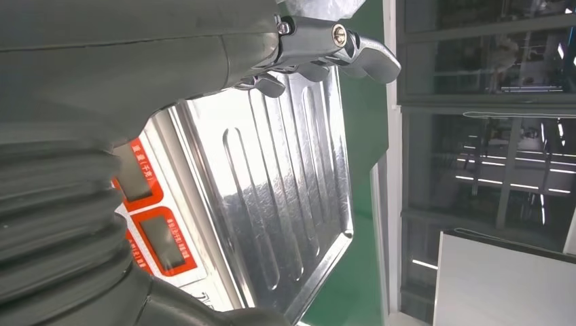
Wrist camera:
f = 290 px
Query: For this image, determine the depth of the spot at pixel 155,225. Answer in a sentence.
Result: It's 21 cm away.
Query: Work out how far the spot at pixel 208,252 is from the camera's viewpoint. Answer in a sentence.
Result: The camera is 23 cm from the spot at pixel 208,252.
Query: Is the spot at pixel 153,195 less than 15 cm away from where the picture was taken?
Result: Nope
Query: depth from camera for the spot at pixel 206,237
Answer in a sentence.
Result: The depth is 23 cm.
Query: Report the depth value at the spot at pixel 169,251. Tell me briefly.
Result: About 22 cm from the camera.
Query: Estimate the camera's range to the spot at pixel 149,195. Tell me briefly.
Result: Looks like 20 cm.
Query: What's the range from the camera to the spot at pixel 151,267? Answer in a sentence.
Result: That's 22 cm.
